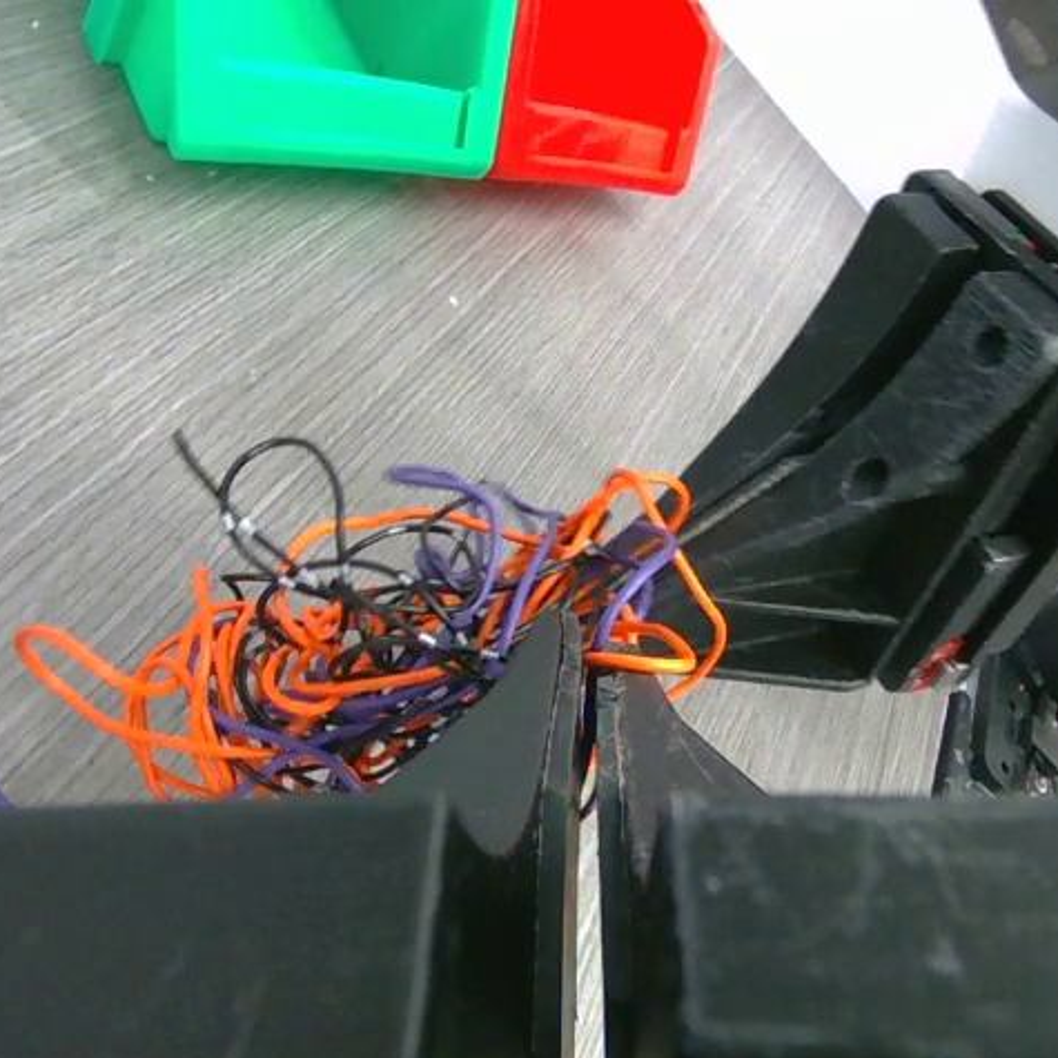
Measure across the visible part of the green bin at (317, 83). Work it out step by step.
Real span ≈ 12.2 cm
Edge pixels: (132, 89), (504, 89)
Apparent span = 504 − 132 = 372 px
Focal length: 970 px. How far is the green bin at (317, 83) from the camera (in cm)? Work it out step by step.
Depth = focal length × real span / apparent span = 970 × 12.2 / 372 = 31.8 cm
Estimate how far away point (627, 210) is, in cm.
46.3
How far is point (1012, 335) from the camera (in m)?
0.164
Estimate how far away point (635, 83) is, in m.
0.442
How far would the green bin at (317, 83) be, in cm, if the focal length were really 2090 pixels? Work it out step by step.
Depth = focal length × real span / apparent span = 2090 × 12.2 / 372 = 68.5 cm
